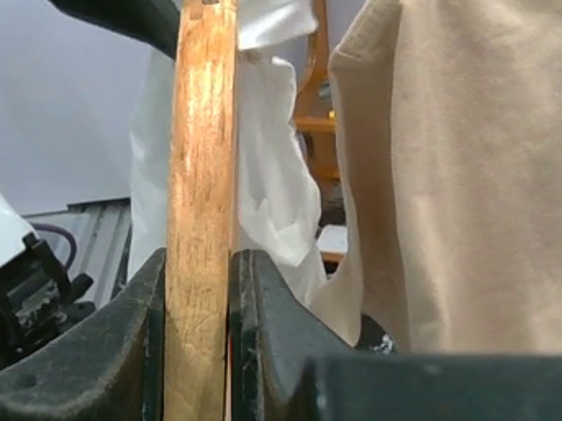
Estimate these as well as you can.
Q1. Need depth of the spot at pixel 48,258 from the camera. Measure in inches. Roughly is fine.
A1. 21 in

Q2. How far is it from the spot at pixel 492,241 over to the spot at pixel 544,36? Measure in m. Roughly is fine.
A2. 0.09 m

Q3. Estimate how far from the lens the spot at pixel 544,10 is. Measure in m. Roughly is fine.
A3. 0.25 m

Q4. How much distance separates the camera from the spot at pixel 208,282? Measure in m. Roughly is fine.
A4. 0.11 m

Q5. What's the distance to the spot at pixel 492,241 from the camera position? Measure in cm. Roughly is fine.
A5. 29 cm

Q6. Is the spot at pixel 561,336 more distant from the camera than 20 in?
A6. no

